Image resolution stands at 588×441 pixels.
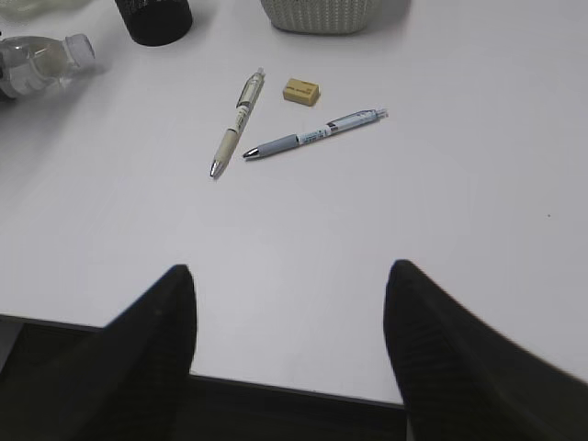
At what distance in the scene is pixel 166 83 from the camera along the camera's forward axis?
49.0cm

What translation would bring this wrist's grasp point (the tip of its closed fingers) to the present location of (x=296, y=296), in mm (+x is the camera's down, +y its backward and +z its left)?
(46, -221, -2)

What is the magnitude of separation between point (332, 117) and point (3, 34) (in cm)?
44.1

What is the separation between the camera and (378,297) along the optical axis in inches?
13.25

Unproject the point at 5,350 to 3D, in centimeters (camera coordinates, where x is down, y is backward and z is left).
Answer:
(35.4, -108.8, 69.7)

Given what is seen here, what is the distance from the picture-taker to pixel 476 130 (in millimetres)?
415

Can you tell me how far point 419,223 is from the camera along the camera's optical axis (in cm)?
36.7

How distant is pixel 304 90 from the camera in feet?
1.470

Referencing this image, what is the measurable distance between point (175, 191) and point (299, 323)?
0.168m

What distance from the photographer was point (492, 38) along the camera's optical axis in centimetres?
48.1

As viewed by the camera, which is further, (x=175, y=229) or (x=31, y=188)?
(x=31, y=188)

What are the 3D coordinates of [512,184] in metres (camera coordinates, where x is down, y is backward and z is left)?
(-0.016, -0.380, -0.181)

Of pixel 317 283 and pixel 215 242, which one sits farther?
pixel 215 242

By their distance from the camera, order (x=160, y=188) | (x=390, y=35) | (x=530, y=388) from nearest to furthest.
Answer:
1. (x=530, y=388)
2. (x=160, y=188)
3. (x=390, y=35)

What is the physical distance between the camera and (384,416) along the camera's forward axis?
32.2 centimetres

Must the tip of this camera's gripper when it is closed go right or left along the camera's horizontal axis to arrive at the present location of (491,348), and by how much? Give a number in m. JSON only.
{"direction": "right", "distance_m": 0.035}

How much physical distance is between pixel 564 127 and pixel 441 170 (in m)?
0.121

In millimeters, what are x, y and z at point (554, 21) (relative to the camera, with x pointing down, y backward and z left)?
(-194, -486, -277)

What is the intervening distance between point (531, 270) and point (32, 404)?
347 mm

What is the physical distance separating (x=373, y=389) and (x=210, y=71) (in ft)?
1.181

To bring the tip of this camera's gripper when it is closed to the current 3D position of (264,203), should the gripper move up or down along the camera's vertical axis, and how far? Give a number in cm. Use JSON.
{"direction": "up", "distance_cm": 2.5}

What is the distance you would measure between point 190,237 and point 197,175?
0.066 metres

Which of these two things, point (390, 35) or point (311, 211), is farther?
point (390, 35)

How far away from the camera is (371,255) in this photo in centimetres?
35.5

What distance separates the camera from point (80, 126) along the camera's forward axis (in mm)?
465

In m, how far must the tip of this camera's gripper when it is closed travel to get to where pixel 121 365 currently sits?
0.054

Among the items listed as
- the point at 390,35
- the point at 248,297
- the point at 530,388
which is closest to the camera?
the point at 530,388
